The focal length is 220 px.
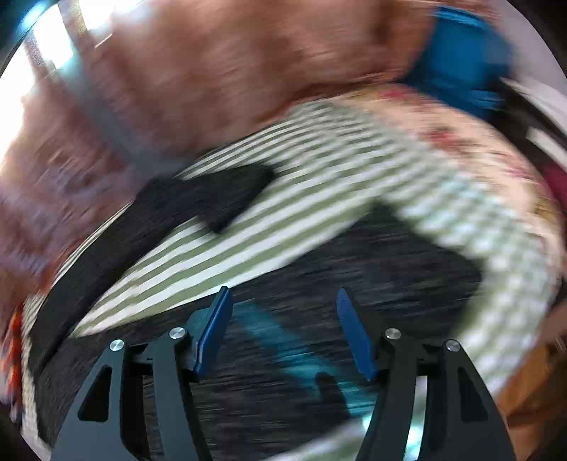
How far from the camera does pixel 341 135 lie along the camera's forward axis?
1.100 feet

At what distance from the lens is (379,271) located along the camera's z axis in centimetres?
18.4

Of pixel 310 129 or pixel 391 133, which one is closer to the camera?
pixel 391 133

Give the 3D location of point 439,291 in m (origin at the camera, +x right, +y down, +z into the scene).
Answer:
(0.139, 0.047, 0.153)

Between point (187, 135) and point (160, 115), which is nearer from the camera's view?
point (160, 115)

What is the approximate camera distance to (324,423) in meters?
0.117

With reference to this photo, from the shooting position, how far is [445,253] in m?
0.172

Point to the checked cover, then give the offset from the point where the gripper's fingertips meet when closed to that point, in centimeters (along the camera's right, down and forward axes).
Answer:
(284, 198), offset (0.1, -8.9, 15.6)

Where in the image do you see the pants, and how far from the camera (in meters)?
[371, 269], 0.187 meters

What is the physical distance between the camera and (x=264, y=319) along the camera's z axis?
185 millimetres

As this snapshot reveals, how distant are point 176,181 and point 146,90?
173 mm

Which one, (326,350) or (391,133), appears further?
(391,133)

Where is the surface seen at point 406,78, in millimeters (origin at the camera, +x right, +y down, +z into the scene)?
(307, -396, 366)

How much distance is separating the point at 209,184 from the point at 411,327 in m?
0.309

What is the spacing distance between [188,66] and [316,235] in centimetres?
33.4

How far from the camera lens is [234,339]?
0.589ft

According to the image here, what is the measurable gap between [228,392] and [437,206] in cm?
29.8

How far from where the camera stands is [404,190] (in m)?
0.243

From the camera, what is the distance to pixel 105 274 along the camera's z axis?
0.851 ft
